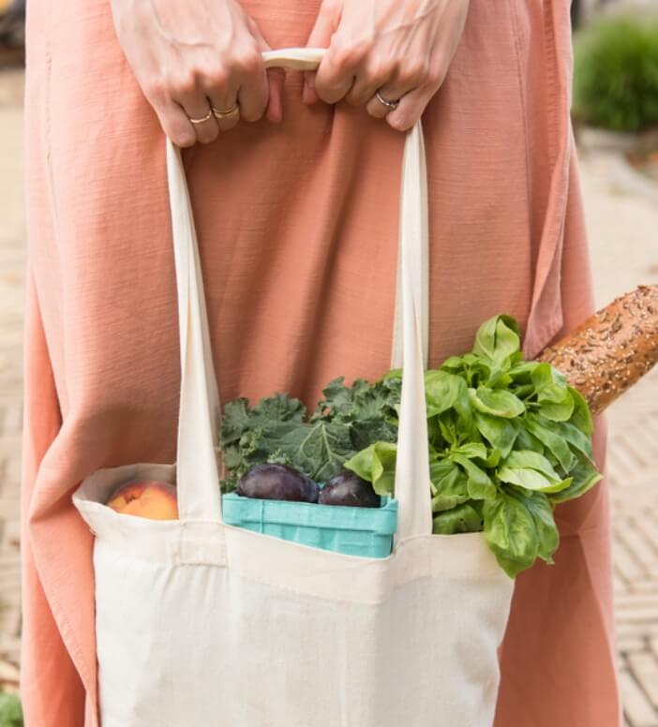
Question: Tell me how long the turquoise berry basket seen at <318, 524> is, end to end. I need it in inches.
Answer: 5.2 in

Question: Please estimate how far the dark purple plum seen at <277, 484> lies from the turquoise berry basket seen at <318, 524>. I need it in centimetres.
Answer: 4.5 cm

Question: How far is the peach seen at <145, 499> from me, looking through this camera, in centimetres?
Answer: 124.8 cm

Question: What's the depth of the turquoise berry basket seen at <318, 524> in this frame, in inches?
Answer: 45.8 in

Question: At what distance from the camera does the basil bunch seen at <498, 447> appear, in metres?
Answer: 1.183 m

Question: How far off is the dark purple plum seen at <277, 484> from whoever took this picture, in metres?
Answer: 1.177 m

